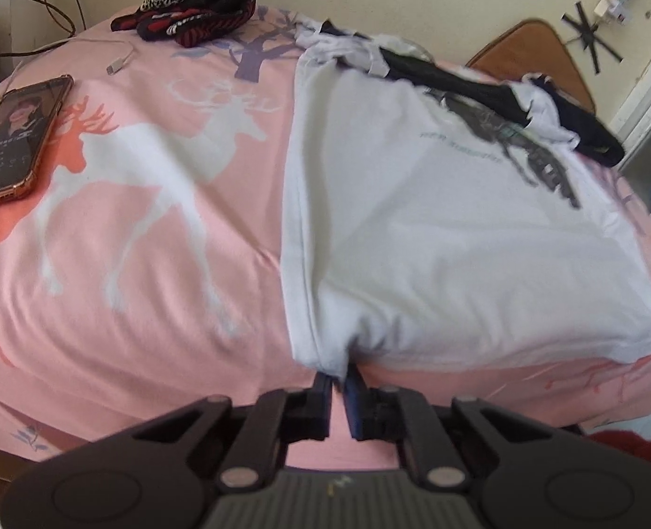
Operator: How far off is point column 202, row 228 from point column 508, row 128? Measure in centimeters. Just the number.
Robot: 40.5
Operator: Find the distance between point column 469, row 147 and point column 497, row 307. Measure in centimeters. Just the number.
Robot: 19.3
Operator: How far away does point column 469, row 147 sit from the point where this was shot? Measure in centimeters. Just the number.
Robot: 31.6
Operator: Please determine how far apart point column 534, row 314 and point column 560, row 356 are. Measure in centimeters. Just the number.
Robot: 4.3
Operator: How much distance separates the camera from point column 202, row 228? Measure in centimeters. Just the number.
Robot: 17.4
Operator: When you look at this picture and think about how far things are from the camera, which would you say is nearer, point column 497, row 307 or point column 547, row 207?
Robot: point column 497, row 307
